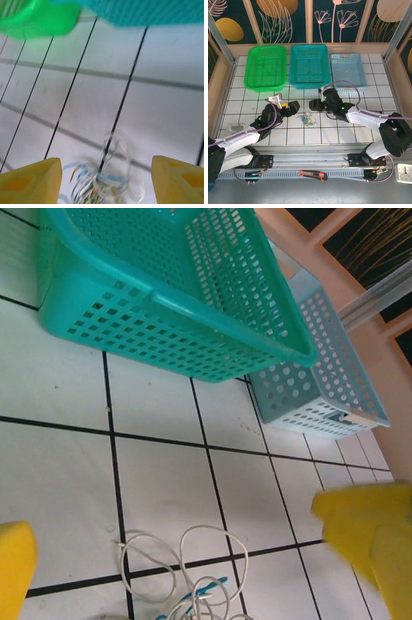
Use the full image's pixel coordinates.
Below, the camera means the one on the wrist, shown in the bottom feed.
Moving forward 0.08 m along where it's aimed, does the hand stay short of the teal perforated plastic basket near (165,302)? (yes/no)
yes

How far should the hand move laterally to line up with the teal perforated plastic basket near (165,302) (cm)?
2.1 cm left to line up with the teal perforated plastic basket near (165,302).

